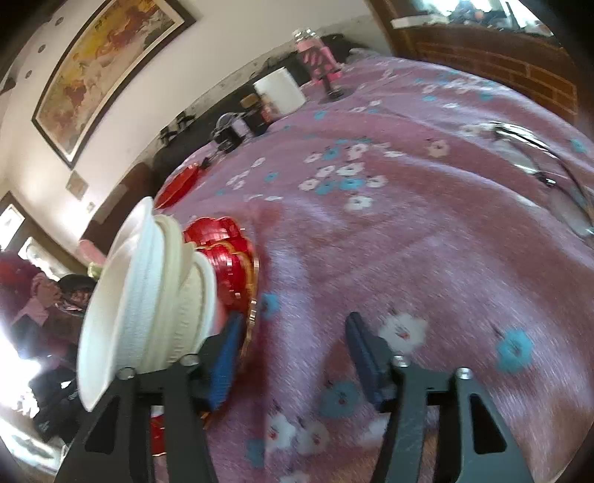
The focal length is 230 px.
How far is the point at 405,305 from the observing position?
115mm

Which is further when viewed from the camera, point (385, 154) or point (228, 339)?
point (385, 154)

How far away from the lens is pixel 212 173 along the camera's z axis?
0.450m

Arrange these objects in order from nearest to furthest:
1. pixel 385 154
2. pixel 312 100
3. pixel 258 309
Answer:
pixel 258 309 < pixel 385 154 < pixel 312 100

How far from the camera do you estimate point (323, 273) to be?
0.513ft

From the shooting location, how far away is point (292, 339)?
135 mm

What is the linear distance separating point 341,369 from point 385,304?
4.4 centimetres

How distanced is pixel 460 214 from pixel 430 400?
4.75 inches

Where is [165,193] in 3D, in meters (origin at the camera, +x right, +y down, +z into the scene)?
(-0.347, -0.171, 0.533)

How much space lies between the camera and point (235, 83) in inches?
52.03

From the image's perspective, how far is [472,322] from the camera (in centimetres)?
8.6

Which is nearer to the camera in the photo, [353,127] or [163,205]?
[353,127]

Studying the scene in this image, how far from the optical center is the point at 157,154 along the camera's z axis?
4.871 feet

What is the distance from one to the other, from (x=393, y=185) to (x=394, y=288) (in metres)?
0.093

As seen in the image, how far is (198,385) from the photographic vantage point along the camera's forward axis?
0.221 ft

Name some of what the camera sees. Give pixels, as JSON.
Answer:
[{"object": "eyeglasses", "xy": [527, 149]}]

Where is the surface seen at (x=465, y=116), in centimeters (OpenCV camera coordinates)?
(20.2, -16.4, 17.1)

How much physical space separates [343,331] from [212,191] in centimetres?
34.2
